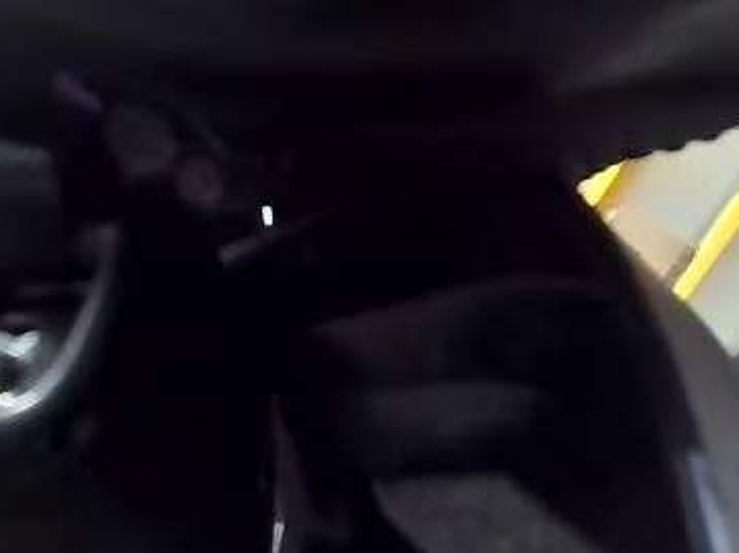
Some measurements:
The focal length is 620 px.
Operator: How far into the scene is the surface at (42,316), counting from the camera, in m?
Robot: approximately 0.058 m
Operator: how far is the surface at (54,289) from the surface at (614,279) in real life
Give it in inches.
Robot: approximately 2.3 in
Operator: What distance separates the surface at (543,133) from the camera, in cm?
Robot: approximately 6.1 cm
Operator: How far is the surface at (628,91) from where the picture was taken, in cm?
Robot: approximately 5.9 cm
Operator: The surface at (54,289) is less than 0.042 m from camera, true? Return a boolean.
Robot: false
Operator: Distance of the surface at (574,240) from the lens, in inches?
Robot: approximately 2.8 in
